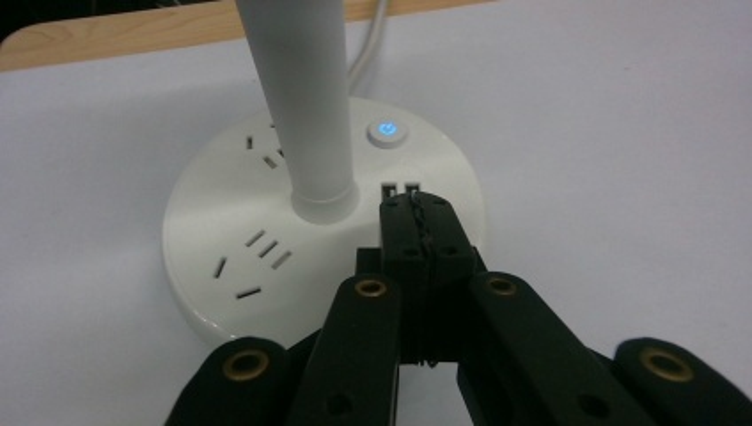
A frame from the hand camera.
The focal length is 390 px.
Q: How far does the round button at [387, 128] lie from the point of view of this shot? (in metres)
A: 0.157 metres
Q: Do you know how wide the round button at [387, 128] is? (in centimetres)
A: 1.6 centimetres
